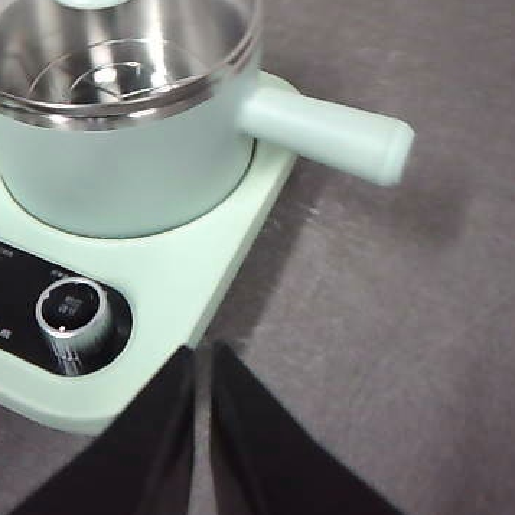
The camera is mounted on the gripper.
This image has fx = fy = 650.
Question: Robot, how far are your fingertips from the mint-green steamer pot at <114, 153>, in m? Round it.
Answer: 0.19 m

